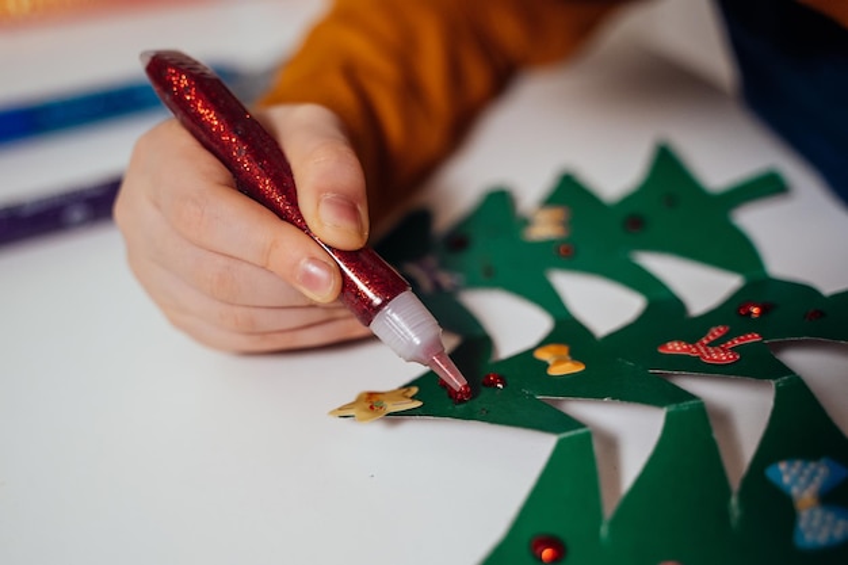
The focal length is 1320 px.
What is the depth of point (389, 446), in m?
0.302
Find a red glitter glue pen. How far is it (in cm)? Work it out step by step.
Location: (279, 197)
Endpoints: (155, 53), (469, 397)
Apparent size = √((469 - 155)² + (397 - 53)²) = 466 px
Actual size ≈ 11.0 cm
Distance = focal length × actual size / apparent size = 1320 × 11.0 / 466 = 31.2 cm
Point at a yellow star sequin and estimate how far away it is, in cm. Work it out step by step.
Location: (379, 404)
Endpoints: (329, 413), (419, 400)
Apparent size = √((419 - 329)² + (413 - 400)²) = 91 px
Actual size ≈ 2.1 cm
Distance = focal length × actual size / apparent size = 1320 × 2.1 / 91 = 30.5 cm
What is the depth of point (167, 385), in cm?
33.2
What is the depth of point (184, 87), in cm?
32.1
